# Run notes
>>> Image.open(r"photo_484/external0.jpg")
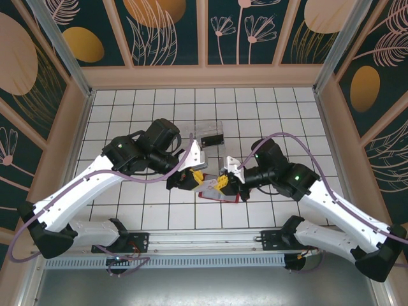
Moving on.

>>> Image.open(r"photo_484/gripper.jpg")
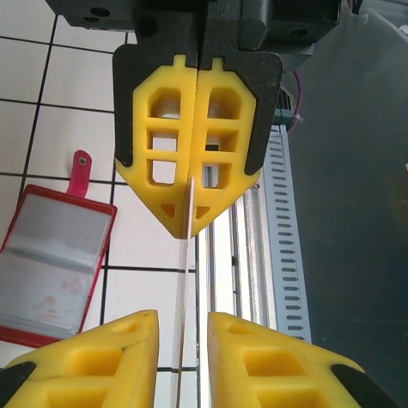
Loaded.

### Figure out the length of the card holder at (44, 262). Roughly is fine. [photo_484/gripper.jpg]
~19 cm

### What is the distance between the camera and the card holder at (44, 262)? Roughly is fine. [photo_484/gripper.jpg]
~34 cm

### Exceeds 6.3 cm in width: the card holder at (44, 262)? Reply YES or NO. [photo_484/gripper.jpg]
YES

